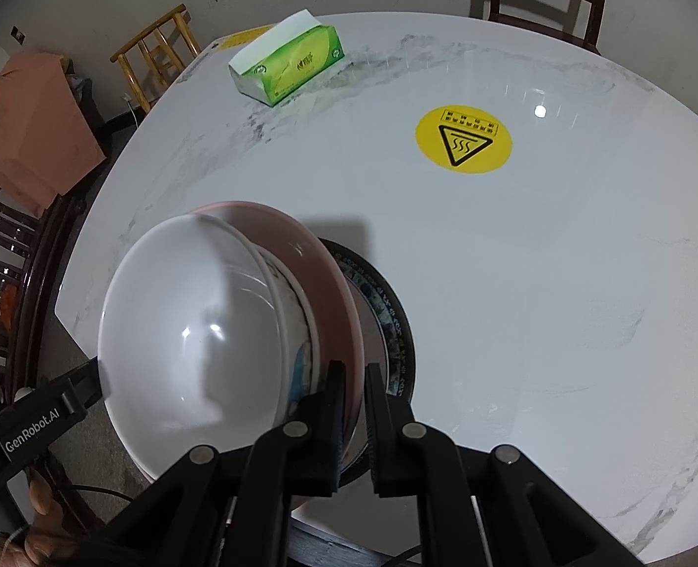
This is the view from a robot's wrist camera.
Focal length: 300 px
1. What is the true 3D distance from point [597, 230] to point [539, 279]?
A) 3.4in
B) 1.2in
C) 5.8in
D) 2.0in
A
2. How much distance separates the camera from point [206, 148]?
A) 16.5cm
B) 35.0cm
B
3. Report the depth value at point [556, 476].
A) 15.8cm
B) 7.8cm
A
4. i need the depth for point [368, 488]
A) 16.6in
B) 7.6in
B
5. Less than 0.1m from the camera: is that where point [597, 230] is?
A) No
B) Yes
A
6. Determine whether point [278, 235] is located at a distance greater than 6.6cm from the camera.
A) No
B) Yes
B
